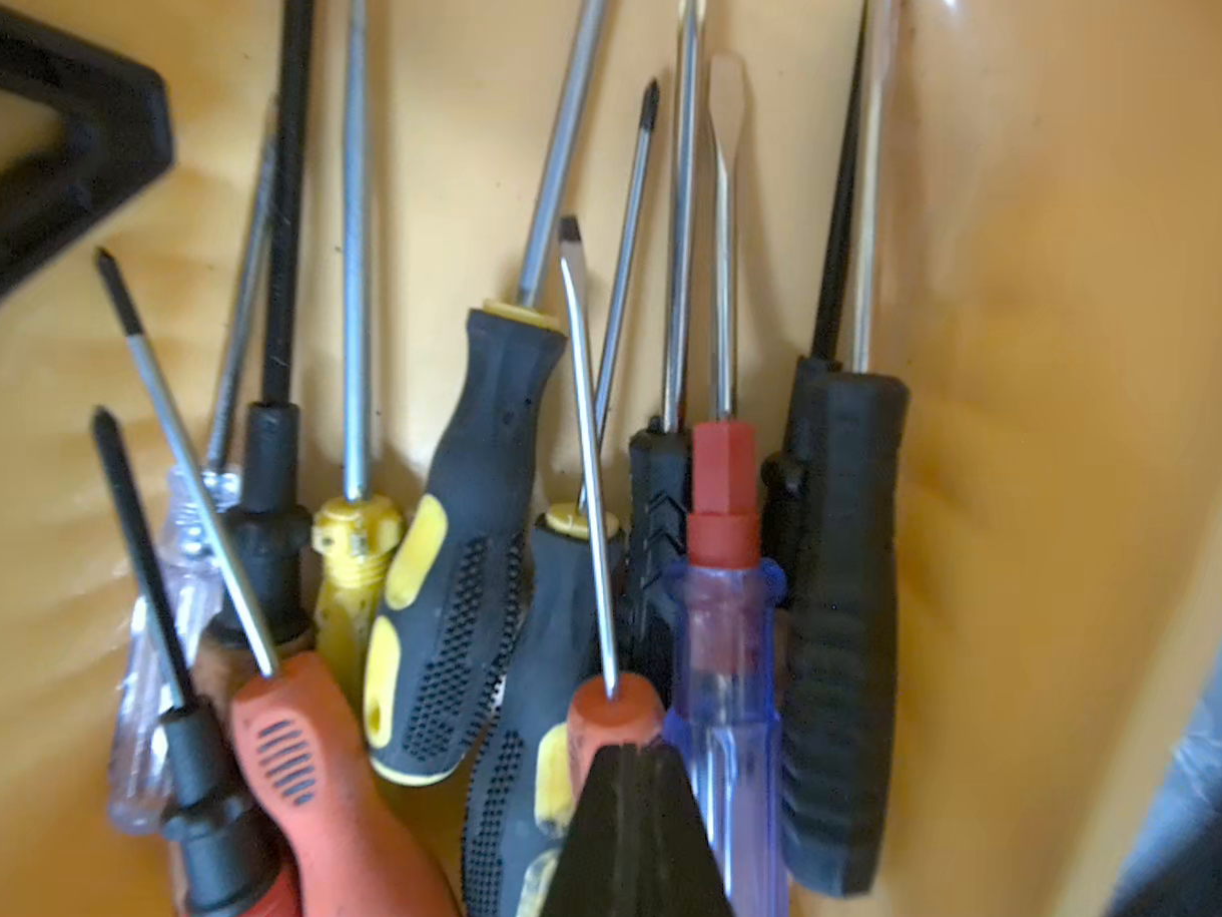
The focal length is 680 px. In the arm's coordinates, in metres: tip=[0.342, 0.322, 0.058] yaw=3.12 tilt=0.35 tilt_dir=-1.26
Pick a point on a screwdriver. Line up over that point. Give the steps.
Screwdriver: pixel (453, 586)
Where the gripper would land: (628, 712)
Gap right in the picture ≈ -0.030 m
Gap up in the picture ≈ 0.017 m
Picture right, in the arm's axes = (cos(yaw), sin(yaw)) = (cos(3.12), sin(3.12)) = (-1.000, 0.022)
Picture up, in the arm's axes = (-sin(yaw), cos(yaw)) = (-0.022, -1.000)
Move = gap right × picture right + gap up × picture up = -0.030 × (-1.000, 0.022) + 0.017 × (-0.022, -1.000) = (0.030, -0.018) m
Goal = tip + move = (0.342, 0.322) + (0.030, -0.018) = (0.372, 0.304) m
Length of the move = √(0.030² + (-0.018)²) = 0.035 m
Lined up already (within 0.02 m)? 0.035 ≥ 0.02, so no
